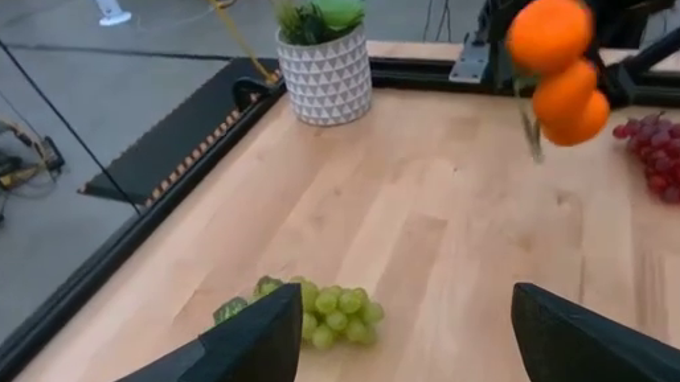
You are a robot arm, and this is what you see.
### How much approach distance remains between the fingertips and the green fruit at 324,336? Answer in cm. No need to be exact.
22 cm.

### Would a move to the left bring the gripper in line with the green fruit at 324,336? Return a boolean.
true

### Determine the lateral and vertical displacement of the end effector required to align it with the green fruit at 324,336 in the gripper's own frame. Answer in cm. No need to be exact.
5 cm left, then 16 cm down.

